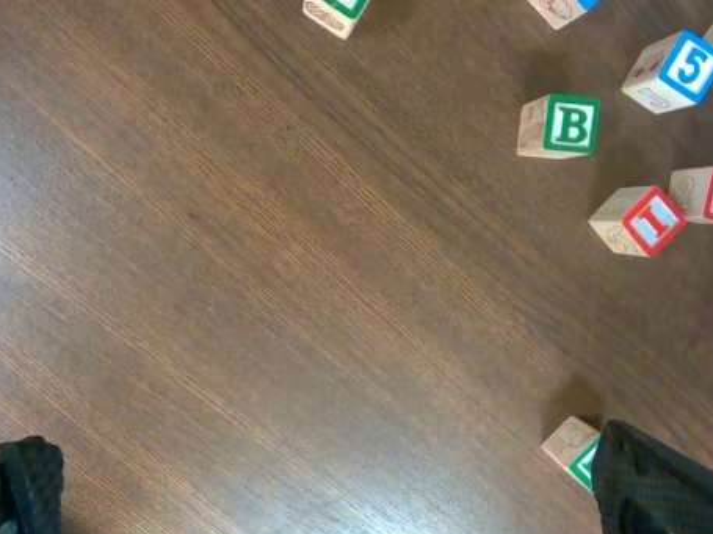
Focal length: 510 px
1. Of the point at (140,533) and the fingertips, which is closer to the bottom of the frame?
the point at (140,533)
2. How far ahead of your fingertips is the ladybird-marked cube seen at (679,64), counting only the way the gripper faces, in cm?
23.2 cm
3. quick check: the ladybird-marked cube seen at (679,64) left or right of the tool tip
right
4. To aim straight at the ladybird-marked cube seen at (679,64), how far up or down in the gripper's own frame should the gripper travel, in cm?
5.8 cm up
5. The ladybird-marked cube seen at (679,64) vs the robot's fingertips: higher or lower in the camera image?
higher
